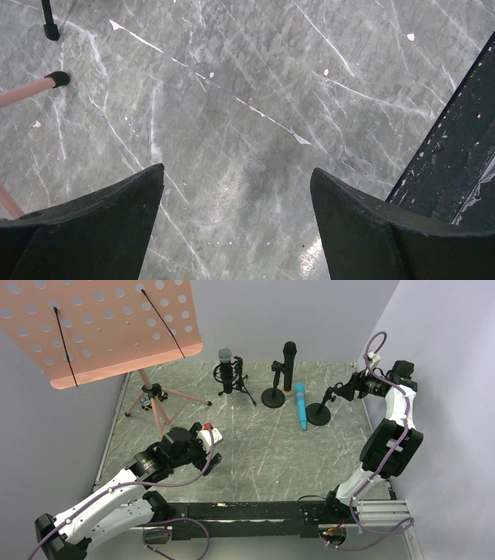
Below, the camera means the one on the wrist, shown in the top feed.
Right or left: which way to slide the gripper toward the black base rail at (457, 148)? right
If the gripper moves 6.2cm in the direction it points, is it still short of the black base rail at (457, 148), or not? Yes
